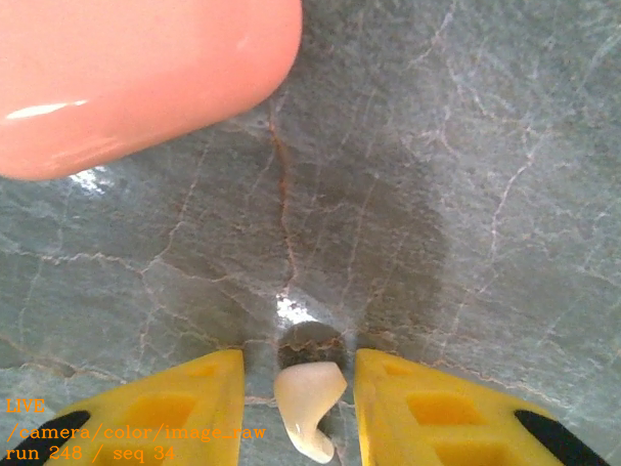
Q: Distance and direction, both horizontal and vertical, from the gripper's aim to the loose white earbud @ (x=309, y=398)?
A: 0.2 centimetres to the right / 0.4 centimetres down
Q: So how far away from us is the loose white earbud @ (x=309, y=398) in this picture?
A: 9.0 centimetres
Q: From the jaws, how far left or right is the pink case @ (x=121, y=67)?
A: 2.4 centimetres to the left
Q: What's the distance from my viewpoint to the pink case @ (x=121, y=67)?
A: 5.3 centimetres
